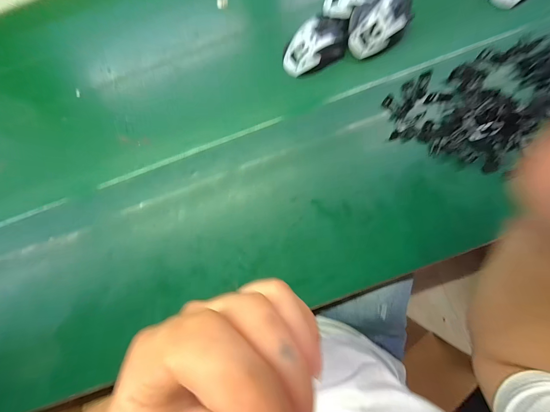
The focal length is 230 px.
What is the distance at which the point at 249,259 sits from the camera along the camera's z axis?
37.2cm

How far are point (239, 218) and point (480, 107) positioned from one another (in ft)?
1.35

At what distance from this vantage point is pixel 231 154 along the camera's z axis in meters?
0.39

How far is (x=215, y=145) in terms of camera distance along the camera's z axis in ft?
1.30

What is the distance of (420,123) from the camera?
1.197 ft

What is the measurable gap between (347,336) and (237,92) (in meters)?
0.46

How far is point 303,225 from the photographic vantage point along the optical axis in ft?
1.23

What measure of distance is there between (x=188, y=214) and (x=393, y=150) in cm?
34.8

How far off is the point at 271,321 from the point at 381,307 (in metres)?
0.41

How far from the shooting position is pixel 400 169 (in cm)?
37.5

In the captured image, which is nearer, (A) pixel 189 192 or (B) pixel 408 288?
(A) pixel 189 192

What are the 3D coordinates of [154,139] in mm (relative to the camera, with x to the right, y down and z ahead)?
(-208, -116, 403)

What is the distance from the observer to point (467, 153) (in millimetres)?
357

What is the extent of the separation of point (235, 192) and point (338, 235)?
0.18 metres

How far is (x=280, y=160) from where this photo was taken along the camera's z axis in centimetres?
37.8

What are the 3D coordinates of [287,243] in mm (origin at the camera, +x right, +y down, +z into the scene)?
(21, 60, 375)

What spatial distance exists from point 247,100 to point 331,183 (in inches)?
8.18

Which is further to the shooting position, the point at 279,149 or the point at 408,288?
the point at 408,288

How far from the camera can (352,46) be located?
379mm

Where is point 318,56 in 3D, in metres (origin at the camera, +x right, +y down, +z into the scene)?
(0.069, -0.240, 0.374)

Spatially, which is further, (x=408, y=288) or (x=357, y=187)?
(x=408, y=288)
